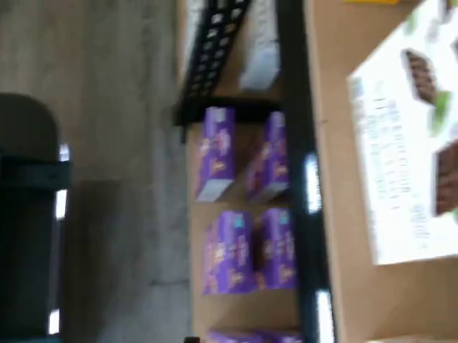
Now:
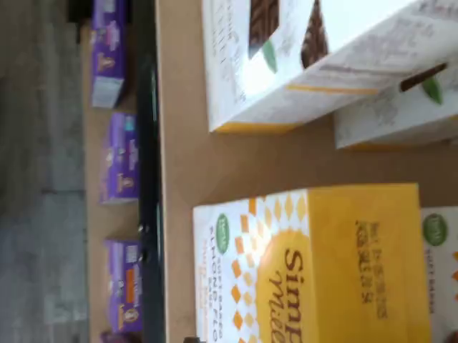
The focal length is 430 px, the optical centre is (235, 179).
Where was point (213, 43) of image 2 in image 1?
[379, 189]
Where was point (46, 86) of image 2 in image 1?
[154, 184]
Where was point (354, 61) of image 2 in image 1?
out of view
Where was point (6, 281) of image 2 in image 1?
out of view
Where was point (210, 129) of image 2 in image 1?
[375, 263]
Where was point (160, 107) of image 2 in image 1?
[332, 245]
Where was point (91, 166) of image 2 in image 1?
[195, 257]
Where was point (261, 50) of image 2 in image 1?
[449, 213]
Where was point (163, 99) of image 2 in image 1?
[334, 238]
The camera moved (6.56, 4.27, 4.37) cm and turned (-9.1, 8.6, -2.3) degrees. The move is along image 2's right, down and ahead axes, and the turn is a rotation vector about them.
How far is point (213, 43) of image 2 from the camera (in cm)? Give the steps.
Same point in image 1: (379, 189)
Lens distortion: small
Without the rotation = (379, 189) rotated by (9.1, -8.6, 2.3) degrees = (312, 126)
Shift in x = 312 - 213 = 99 px
Pixels from centre = 312 - 235 = 77 px
Depth = (focal length * move right - pixels from centre * move ahead) / shift = (430 * 6.56 - 77 * 4.37) / 99 = (2820.8 - 336.49) / 99 = 2484.31 / 99 = 25.1 cm
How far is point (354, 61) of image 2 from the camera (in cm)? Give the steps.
Same point in image 1: out of view, so can't triangulate
Depth ~ 15.7 cm
